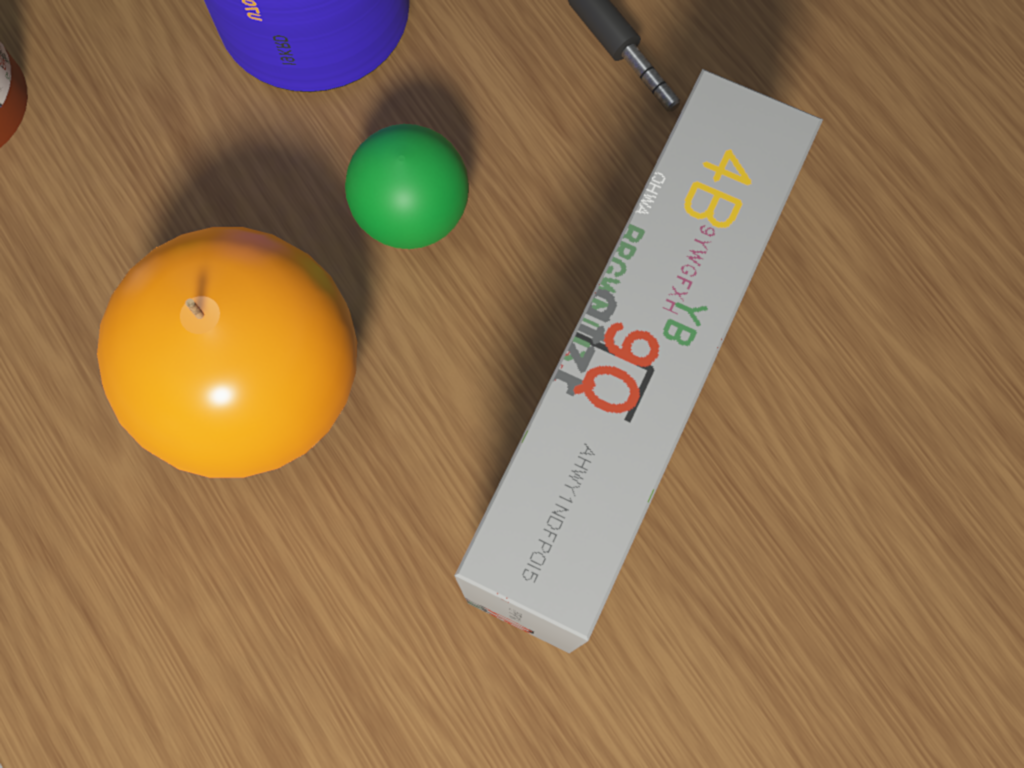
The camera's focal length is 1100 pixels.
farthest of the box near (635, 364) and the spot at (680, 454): spot at (680, 454)
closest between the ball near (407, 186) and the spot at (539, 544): spot at (539, 544)
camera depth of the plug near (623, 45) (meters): 0.411
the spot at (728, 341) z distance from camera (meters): 0.391
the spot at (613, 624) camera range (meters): 0.364
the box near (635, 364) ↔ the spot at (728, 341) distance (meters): 0.109
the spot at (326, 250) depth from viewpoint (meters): 0.400
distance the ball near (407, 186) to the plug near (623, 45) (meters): 0.109
